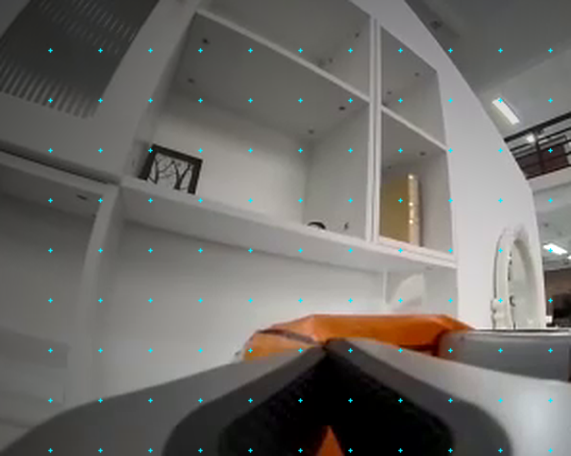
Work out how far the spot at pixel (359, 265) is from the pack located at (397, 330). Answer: 21.0 inches.
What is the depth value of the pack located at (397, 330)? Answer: 6.3 inches.
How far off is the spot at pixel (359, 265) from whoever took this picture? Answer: 26.8 inches.
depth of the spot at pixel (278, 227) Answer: 16.7 inches.
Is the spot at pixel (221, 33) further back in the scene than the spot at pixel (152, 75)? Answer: Yes.
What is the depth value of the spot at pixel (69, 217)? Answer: 18.6 inches.
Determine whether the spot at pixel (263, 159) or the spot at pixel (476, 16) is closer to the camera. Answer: The spot at pixel (263, 159).
